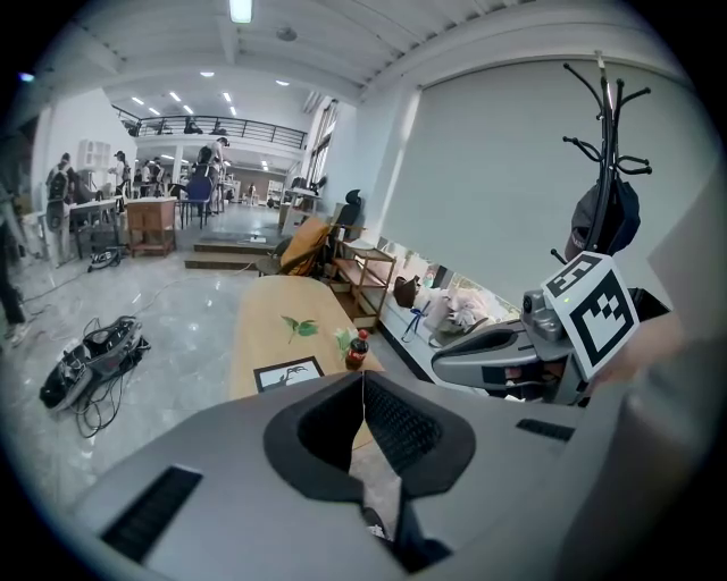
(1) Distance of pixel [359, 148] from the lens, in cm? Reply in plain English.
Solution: Pixel [359, 148] appears at a camera distance of 196.2 cm.
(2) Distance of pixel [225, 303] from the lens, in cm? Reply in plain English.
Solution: Pixel [225, 303] appears at a camera distance of 130.4 cm.
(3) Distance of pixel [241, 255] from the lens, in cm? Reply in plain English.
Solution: Pixel [241, 255] appears at a camera distance of 201.8 cm.
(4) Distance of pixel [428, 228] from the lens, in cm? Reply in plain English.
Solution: Pixel [428, 228] appears at a camera distance of 137.9 cm.
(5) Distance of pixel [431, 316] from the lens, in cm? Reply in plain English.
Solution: Pixel [431, 316] appears at a camera distance of 108.1 cm.
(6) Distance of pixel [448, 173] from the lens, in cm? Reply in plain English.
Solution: Pixel [448, 173] appears at a camera distance of 117.8 cm.
